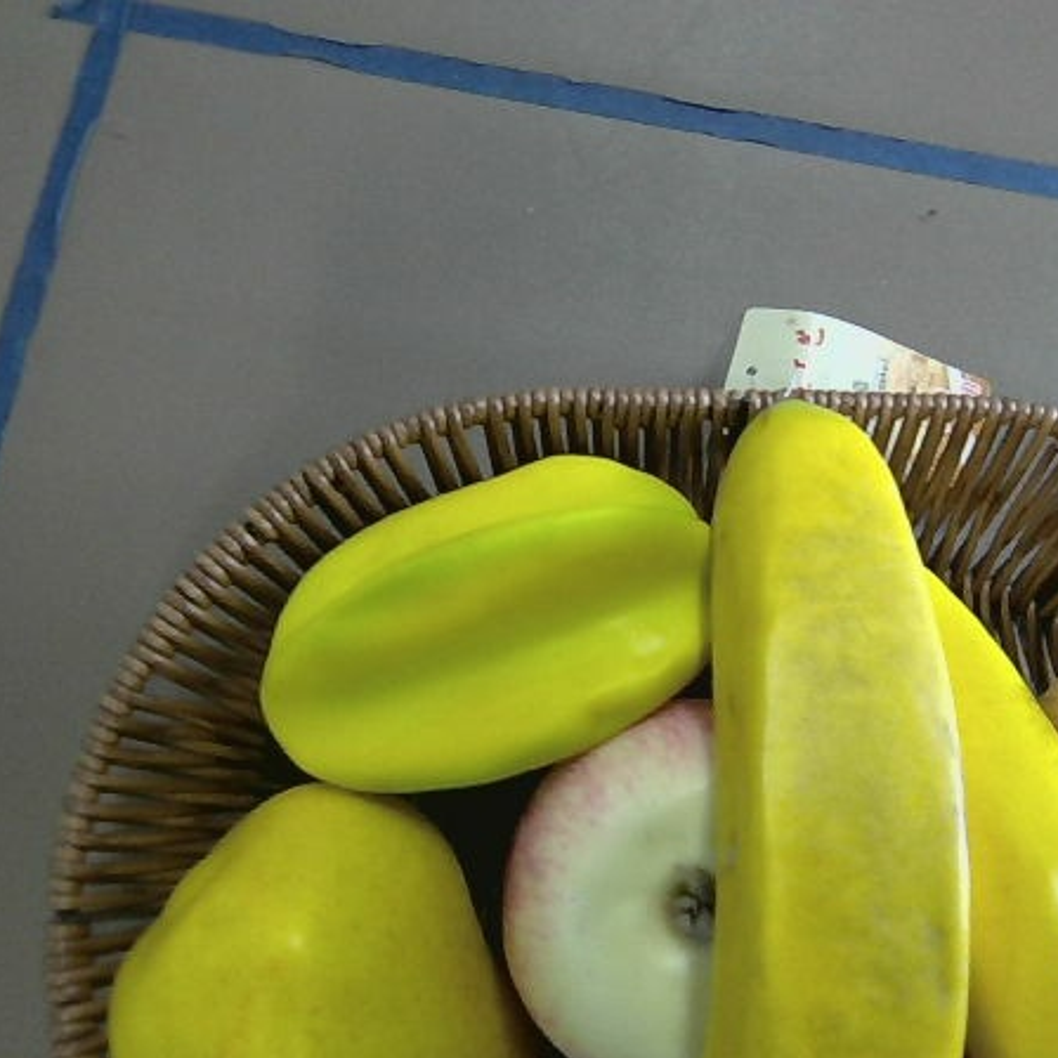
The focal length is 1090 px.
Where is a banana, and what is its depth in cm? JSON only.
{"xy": [839, 950], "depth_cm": 16.9}
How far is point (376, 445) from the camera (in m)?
0.25
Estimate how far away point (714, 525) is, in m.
0.22
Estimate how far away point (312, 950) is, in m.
0.20
